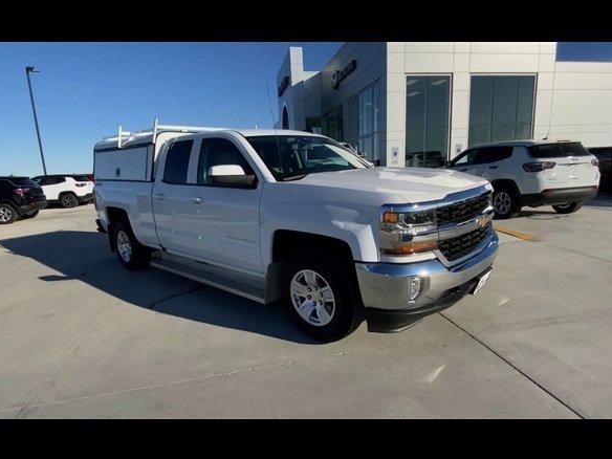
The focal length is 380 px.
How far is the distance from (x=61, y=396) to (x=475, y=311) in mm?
3760

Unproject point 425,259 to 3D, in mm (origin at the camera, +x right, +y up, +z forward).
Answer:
(899, -224, 2856)

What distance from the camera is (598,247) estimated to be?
6058 millimetres

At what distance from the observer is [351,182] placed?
125 inches

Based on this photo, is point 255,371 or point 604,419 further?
point 255,371

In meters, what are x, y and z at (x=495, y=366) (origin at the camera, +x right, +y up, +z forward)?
(1.45, -1.05, 2.93)

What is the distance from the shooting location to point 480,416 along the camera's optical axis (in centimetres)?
239

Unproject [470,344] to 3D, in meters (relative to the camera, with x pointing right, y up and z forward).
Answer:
(1.41, -0.99, 3.27)

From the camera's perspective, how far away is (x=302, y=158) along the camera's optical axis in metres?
4.05

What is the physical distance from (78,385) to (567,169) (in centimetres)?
925

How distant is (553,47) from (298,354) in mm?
21270

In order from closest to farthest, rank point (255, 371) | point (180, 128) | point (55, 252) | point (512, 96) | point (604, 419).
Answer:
1. point (604, 419)
2. point (255, 371)
3. point (180, 128)
4. point (55, 252)
5. point (512, 96)

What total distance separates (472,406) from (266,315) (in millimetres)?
2174

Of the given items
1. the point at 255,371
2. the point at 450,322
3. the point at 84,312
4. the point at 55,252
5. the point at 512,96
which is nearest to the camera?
the point at 255,371

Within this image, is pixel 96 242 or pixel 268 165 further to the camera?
pixel 96 242

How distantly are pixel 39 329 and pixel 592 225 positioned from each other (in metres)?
9.52

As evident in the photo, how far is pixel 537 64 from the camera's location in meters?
18.1

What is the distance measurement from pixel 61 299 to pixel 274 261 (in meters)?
3.39

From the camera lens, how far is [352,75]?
862 inches

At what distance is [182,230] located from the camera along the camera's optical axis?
182 inches

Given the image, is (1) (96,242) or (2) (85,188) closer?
(1) (96,242)

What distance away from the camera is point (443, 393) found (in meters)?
2.62

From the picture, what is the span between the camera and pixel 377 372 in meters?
2.91
